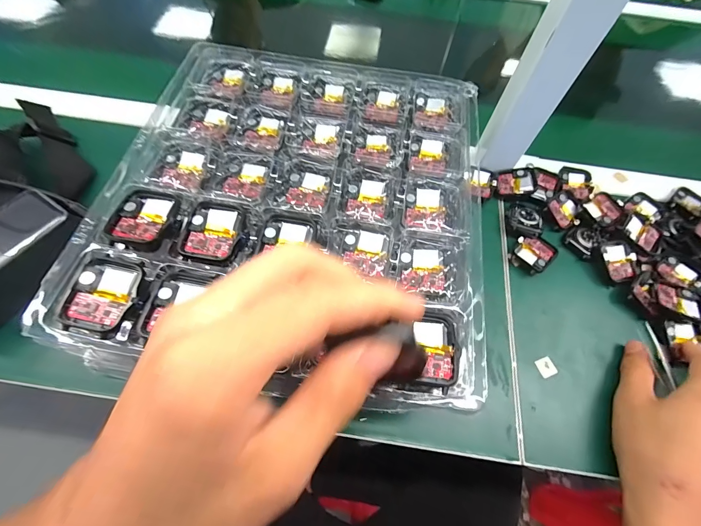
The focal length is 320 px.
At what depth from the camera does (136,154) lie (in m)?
0.243

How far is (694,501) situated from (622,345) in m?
0.124

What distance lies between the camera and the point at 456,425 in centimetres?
27.0

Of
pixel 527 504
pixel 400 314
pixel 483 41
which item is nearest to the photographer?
pixel 400 314

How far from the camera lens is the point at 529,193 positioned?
0.363 m

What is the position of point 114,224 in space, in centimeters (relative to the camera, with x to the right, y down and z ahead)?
(-15.7, -2.6, 21.6)

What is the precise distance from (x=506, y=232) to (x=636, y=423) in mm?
196

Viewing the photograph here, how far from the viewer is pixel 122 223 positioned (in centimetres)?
21.8

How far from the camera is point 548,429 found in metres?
0.272

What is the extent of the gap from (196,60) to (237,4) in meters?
1.010

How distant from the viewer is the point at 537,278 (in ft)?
1.097

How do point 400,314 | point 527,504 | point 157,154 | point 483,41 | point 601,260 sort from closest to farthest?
point 400,314 < point 157,154 < point 601,260 < point 483,41 < point 527,504

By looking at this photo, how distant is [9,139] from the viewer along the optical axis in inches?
13.39

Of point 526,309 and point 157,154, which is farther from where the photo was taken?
point 526,309

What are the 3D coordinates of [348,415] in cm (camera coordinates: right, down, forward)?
(-0.1, 5.6, 11.9)

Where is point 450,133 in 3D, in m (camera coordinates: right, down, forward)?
(0.088, -0.114, 0.285)

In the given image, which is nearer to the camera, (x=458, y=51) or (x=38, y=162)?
(x=38, y=162)

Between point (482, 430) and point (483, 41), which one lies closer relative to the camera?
point (482, 430)

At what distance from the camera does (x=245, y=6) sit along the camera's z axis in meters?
1.057

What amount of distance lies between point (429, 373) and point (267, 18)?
4.398 ft

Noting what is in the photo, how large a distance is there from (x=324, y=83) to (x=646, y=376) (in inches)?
15.22

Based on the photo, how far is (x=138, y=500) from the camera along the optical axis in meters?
0.096

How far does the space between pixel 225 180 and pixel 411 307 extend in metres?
0.199
